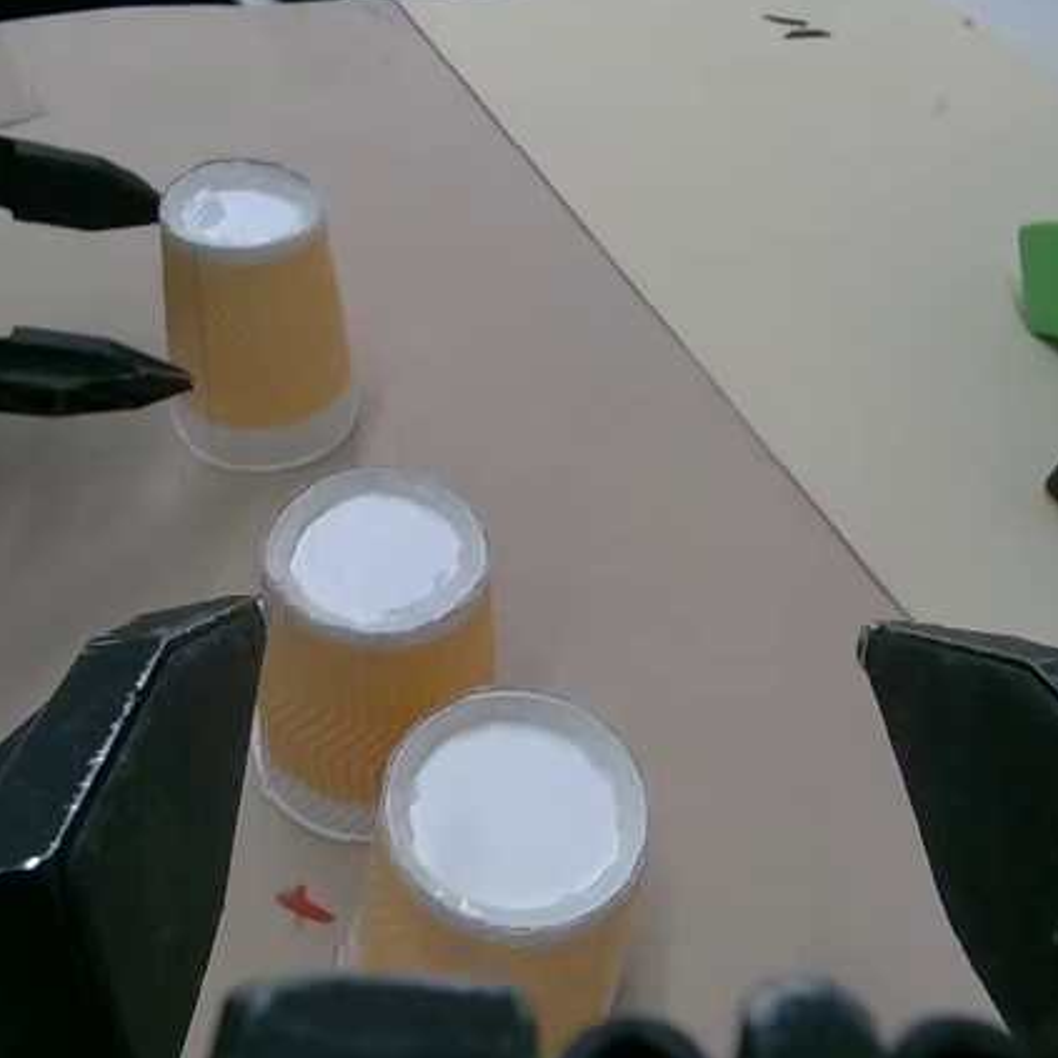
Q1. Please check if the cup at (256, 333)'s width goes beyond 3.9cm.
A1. Yes

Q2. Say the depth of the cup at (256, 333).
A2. Depth: 31.5cm.

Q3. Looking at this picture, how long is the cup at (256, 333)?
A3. Maybe 10.1cm.

